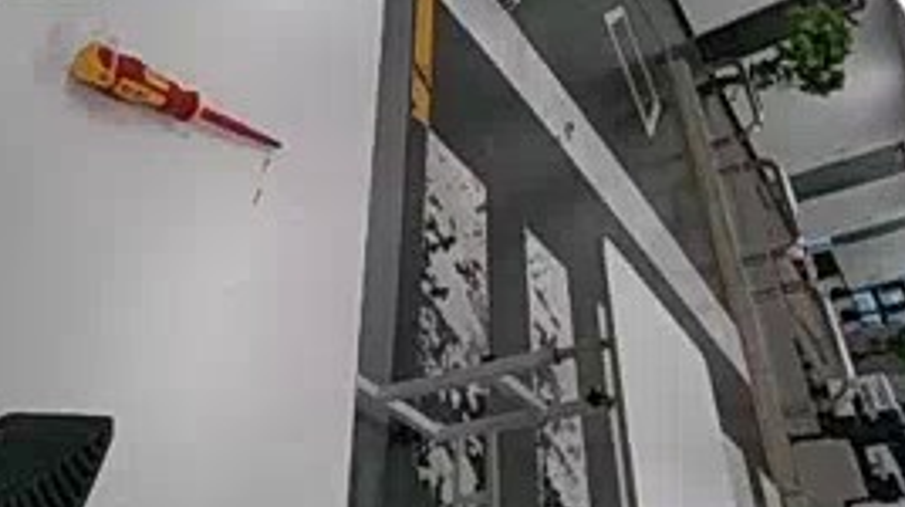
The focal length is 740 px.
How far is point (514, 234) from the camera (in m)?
2.94
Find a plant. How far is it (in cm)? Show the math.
Location: (812, 55)
Edge pixels: (796, 87), (814, 5)
Size in pixels = sqrt((814 - 796)^2 + (87 - 5)^2) = 84 px
True size ≈ 82.4 cm
Depth = focal length * true size / size in pixels = 740 * 82.4 / 84 = 725.9 cm
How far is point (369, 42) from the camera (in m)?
0.84
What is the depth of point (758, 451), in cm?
532.8
